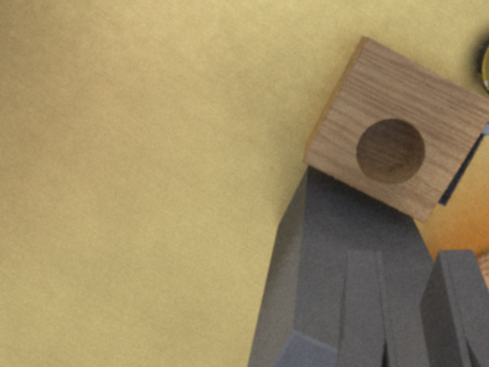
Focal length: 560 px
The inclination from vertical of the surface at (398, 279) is 0 deg.
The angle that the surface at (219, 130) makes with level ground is 0 deg.
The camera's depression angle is 73 deg.
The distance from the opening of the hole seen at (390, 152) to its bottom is 3.6 centimetres.
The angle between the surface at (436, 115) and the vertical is 90 deg.
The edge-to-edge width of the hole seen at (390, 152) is 3.4 centimetres.
